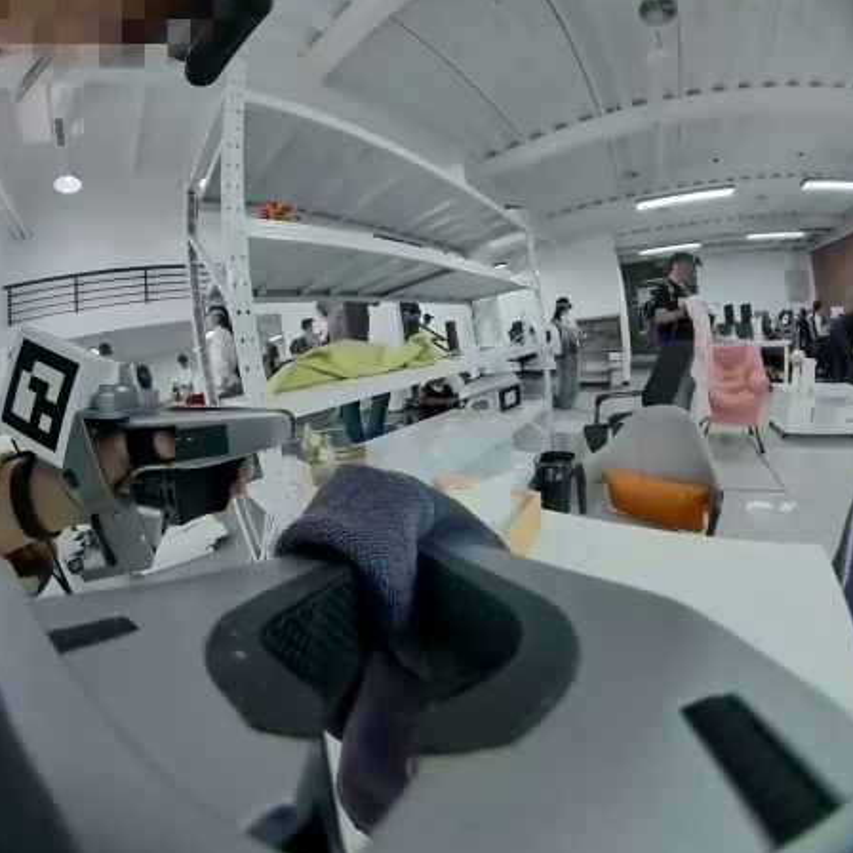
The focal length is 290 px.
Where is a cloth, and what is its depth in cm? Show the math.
Position in the image: (347, 358)
Opposite edges: (277, 373), (433, 344)
Apparent size = sqrt((433 - 277)**2 + (373 - 344)**2) = 159 px
Physical size ~ 53.1 cm
Depth = focal length * physical size / apparent size = 290 * 53.1 / 159 = 96.8 cm
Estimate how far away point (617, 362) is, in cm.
426.3
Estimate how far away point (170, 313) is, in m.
5.152
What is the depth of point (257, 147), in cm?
71.1
